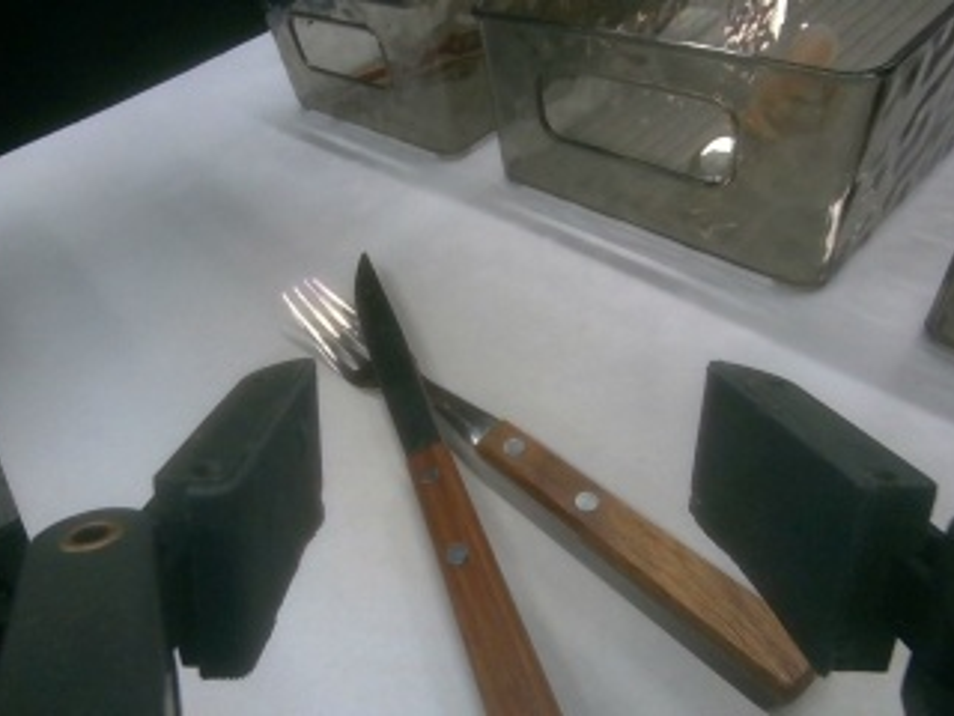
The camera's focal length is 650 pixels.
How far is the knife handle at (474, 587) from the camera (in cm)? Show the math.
Physical span ≈ 1.3 cm
Edge pixels: (451, 597), (501, 576)
Span in pixels = √((501 - 451)² + (597 - 576)²) = 54 px
Distance = focal length · physical span / span in pixels = 650 · 1.3 / 54 = 15.6 cm
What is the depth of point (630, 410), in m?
0.203
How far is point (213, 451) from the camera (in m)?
0.072
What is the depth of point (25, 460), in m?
0.239
